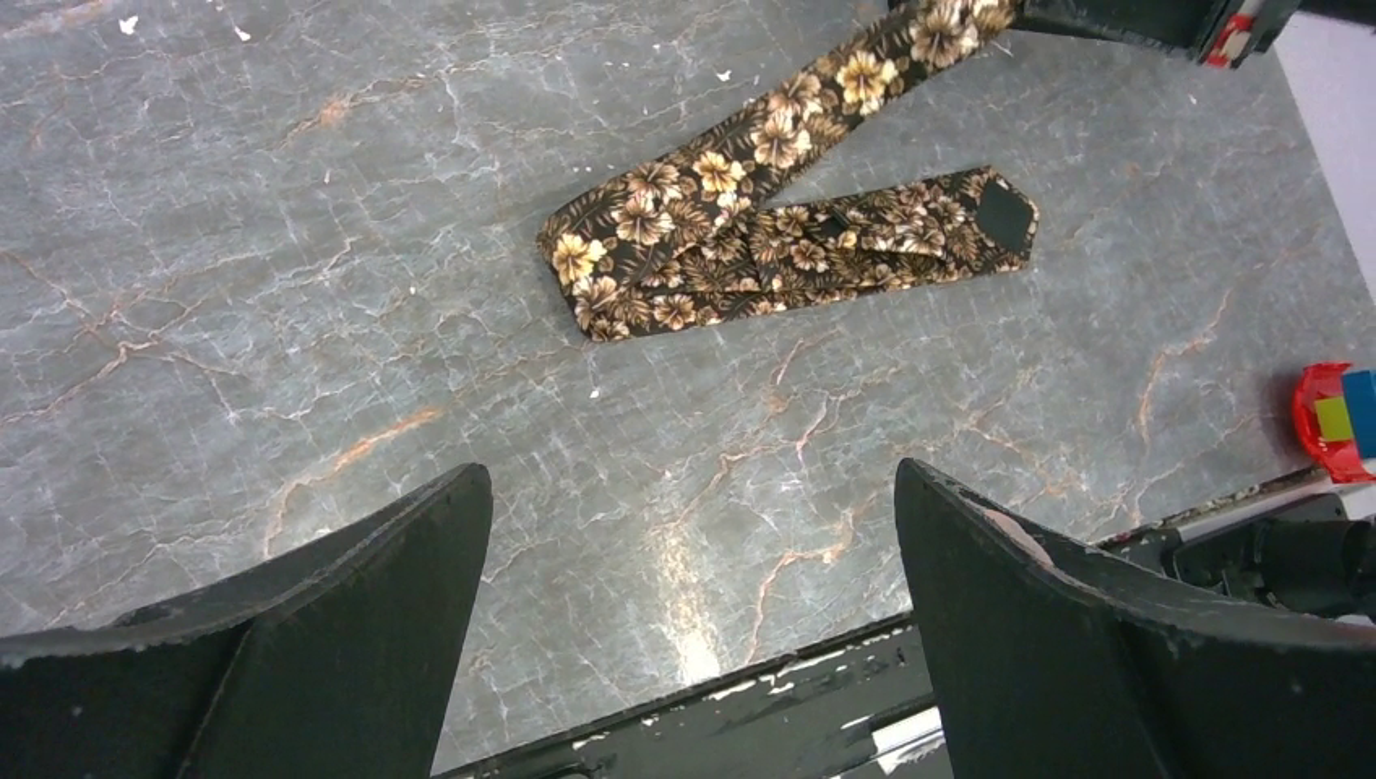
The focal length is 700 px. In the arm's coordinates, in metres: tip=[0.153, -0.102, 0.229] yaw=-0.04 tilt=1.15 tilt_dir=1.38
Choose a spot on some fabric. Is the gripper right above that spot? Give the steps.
Fabric: pixel (670, 258)
Going straight down, the gripper lands at: (553, 532)
Offset right in the picture ≈ 0.048 m
Offset up in the picture ≈ 0.136 m
Picture right, in the arm's axes = (cos(yaw), sin(yaw)) = (cos(-0.04), sin(-0.04)) = (0.999, -0.040)
Picture up, in the arm's axes = (-sin(yaw), cos(yaw)) = (0.040, 0.999)
Move = offset right × picture right + offset up × picture up = 0.048 × (0.999, -0.040) + 0.136 × (0.040, 0.999) = (0.053, 0.134) m
Goal = tip + move = (0.153, -0.102) + (0.053, 0.134) = (0.206, 0.032) m
Length of the move = √(0.053² + 0.134²) = 0.144 m
Lined up (within 0.02 m)? 0.144 ≥ 0.02, so no
